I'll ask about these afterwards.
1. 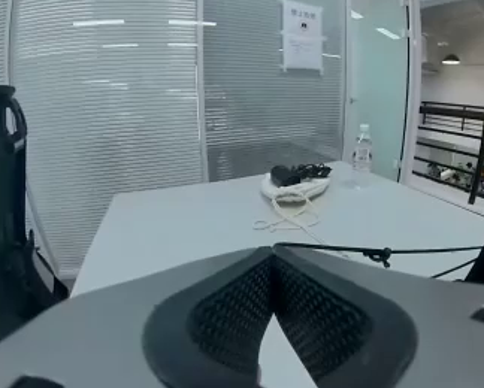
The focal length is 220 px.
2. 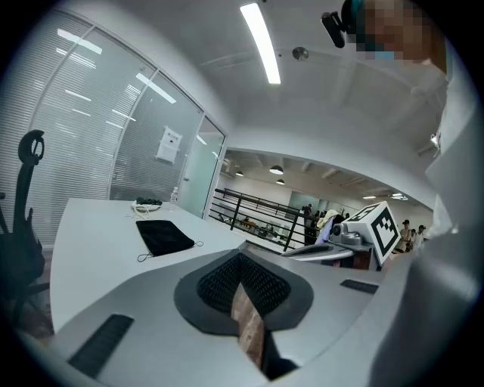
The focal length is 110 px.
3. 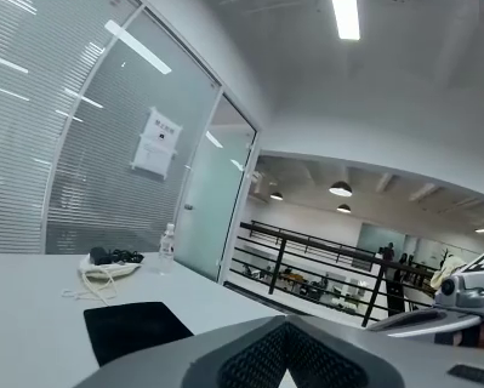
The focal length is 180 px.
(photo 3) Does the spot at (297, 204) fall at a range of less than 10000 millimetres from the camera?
yes

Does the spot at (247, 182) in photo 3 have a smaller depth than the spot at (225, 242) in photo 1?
no

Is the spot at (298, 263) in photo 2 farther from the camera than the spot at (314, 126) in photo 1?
no

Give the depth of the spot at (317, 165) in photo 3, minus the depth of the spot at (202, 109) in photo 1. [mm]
3460 millimetres

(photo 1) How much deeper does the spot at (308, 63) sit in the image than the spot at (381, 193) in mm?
581 millimetres

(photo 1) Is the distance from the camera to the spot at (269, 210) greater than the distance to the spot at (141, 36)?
no

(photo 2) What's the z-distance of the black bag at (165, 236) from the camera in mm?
529 millimetres

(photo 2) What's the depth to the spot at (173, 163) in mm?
1632 millimetres

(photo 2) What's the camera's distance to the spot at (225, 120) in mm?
2404 millimetres

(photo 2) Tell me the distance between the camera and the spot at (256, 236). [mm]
2730 millimetres

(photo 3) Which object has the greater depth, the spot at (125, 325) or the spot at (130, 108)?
the spot at (130, 108)

